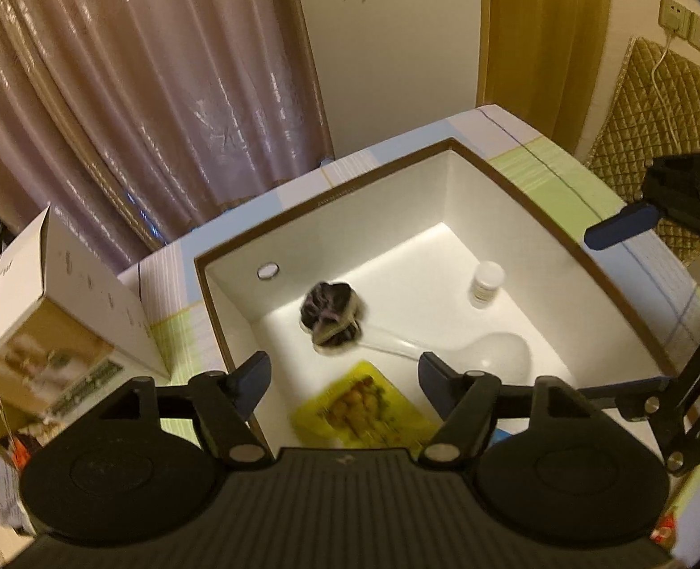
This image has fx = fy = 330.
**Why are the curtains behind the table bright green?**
They aren't green; the curtains are a shiny pinkish-mauve colour.

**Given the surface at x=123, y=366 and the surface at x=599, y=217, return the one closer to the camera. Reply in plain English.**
Should be the surface at x=123, y=366.

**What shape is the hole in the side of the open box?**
The hole in the box's side is a small oval.

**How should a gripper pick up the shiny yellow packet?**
Pinch it gently by an edge so the packet doesn't tear and its contents don't get crushed.

